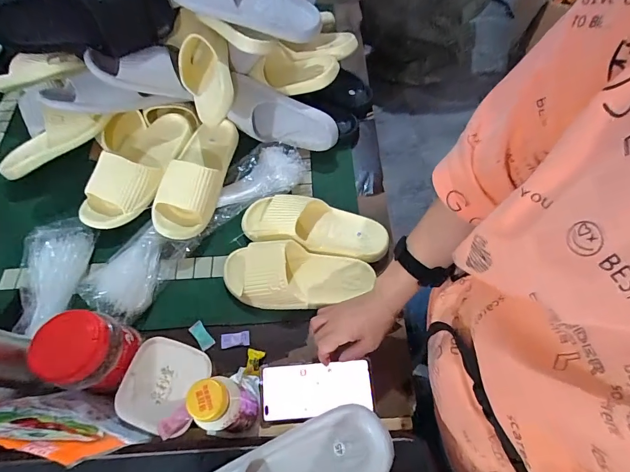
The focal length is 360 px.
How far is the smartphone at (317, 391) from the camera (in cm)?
52.3
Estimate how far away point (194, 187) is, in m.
0.61
